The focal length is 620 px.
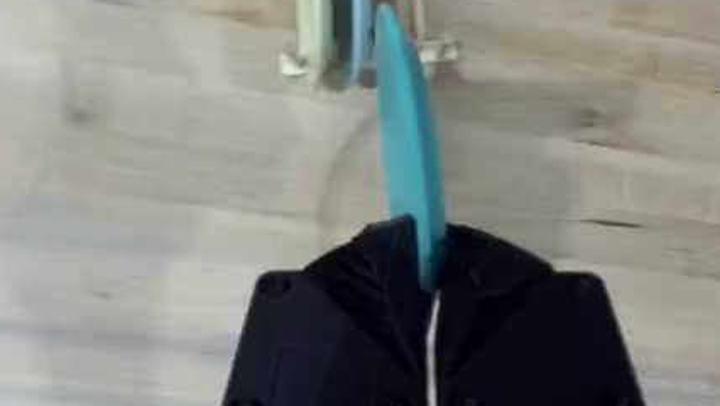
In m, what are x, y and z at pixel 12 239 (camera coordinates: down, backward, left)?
(0.026, -0.477, 0.250)

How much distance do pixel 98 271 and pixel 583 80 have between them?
390mm

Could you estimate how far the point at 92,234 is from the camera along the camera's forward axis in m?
0.476

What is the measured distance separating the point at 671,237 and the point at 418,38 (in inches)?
10.00

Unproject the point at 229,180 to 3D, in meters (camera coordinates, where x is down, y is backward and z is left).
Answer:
(-0.017, -0.470, 0.095)

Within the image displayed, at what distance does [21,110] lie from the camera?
0.467 metres

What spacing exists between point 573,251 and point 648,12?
0.633 feet

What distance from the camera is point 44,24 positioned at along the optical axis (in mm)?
460

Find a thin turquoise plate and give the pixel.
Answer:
(404, 136)

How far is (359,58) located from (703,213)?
307 millimetres

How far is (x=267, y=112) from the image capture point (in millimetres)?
464

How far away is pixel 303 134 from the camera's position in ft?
1.527

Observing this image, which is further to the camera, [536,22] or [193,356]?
[193,356]

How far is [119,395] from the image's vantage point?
19.23 inches

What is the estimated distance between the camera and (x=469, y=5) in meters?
0.454

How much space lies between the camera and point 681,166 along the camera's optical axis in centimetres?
46.4

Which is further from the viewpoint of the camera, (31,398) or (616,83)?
(31,398)
